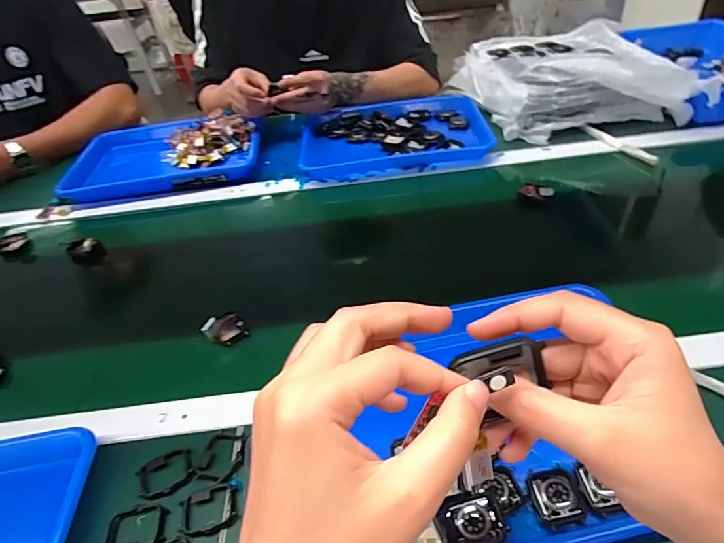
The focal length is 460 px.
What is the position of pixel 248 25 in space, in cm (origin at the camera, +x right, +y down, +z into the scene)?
(-23.4, -51.7, 106.0)

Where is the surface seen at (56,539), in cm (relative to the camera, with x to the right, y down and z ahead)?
(-24.2, 21.5, 37.3)

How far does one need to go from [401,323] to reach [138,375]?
659 millimetres

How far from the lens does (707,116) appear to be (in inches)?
28.12

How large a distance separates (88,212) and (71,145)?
0.958 feet

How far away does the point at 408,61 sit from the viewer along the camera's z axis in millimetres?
975

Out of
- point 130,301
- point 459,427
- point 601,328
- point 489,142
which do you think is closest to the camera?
point 459,427

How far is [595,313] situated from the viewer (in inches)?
7.40

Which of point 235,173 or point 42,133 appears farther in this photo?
point 42,133

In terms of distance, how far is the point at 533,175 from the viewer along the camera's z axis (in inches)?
33.21

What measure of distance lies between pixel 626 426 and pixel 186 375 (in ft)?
2.49

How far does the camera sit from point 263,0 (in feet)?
3.39

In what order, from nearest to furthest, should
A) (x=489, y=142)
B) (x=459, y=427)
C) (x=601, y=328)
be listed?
1. (x=459, y=427)
2. (x=601, y=328)
3. (x=489, y=142)

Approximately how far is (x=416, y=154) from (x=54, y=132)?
738 mm

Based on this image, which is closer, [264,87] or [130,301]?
[264,87]

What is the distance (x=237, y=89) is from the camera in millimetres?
864

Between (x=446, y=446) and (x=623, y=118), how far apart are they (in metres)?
0.80

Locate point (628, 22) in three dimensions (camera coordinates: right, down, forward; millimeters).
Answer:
(932, -862, 1616)

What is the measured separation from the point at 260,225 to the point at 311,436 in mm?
989

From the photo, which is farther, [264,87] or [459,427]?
[264,87]

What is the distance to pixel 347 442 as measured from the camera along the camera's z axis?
0.15 meters

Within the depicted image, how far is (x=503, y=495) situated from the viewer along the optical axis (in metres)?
0.33

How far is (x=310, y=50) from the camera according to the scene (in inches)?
42.36
